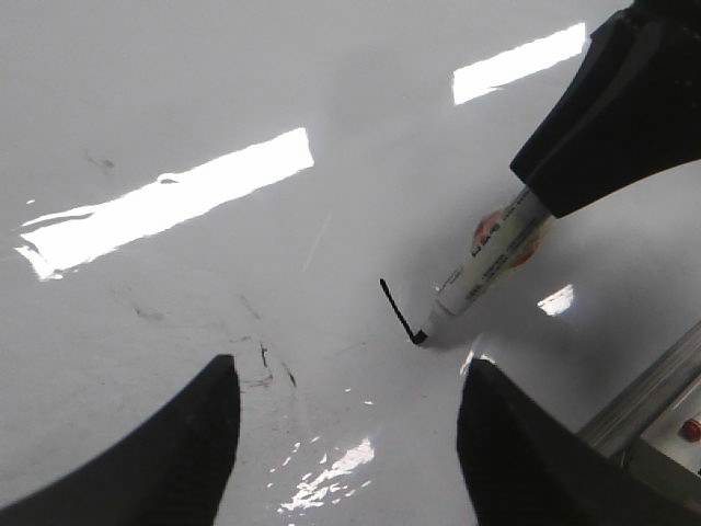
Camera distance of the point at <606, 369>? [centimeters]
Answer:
I'd say 29 cm.
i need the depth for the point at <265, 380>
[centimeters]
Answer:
That's 22 cm.
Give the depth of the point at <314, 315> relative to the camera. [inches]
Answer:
About 9 in from the camera.
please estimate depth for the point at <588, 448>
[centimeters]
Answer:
The camera is 8 cm from the point at <588, 448>.
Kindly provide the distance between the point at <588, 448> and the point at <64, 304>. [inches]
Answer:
Roughly 8 in.
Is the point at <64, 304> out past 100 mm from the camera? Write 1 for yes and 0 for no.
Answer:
1
